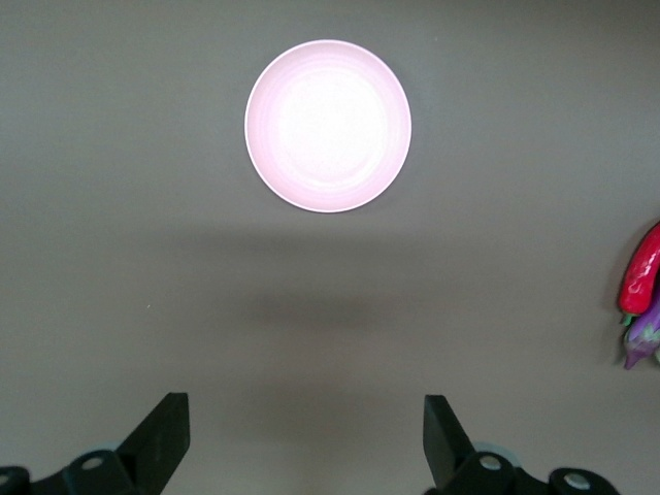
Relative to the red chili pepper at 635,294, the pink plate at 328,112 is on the left in the image.
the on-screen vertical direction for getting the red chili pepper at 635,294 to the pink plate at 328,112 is up
